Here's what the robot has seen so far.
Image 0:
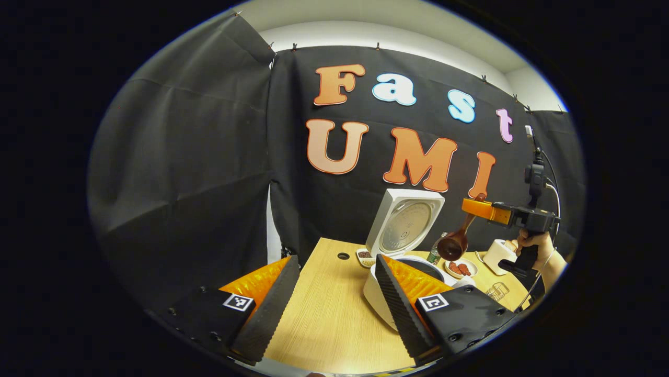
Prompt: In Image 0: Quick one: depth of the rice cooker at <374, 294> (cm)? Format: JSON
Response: {"result_cm": 37.9}

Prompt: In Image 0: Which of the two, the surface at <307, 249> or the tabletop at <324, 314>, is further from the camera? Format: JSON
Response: {"result": "surface at <307, 249>"}

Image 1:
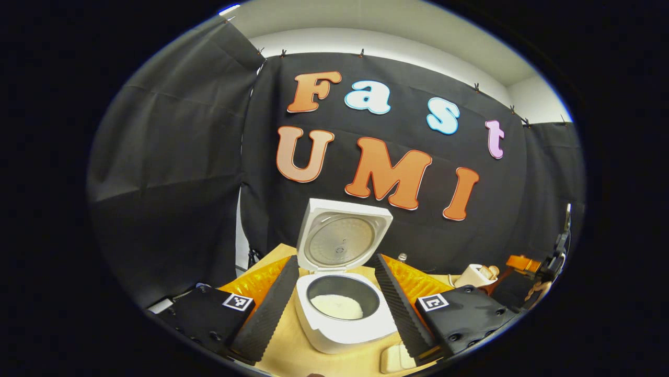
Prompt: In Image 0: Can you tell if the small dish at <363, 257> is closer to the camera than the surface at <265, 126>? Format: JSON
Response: {"result": true}

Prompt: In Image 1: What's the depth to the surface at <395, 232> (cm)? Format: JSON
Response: {"result_cm": 75.7}

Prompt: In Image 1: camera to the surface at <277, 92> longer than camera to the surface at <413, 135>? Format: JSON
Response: {"result": true}

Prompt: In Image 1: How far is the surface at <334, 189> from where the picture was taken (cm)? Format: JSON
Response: {"result_cm": 80.5}

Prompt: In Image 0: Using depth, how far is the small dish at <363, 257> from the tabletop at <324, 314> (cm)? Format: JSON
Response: {"result_cm": 40.2}

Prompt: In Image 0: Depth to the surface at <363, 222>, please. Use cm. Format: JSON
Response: {"result_cm": 87.8}

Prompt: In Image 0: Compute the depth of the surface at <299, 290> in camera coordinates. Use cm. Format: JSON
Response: {"result_cm": 45.4}

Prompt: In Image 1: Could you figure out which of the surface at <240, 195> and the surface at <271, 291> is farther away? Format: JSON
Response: {"result": "surface at <240, 195>"}

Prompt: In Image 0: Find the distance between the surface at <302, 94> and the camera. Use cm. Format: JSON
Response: {"result_cm": 79.4}

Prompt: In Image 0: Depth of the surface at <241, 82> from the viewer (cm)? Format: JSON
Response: {"result_cm": 54.6}

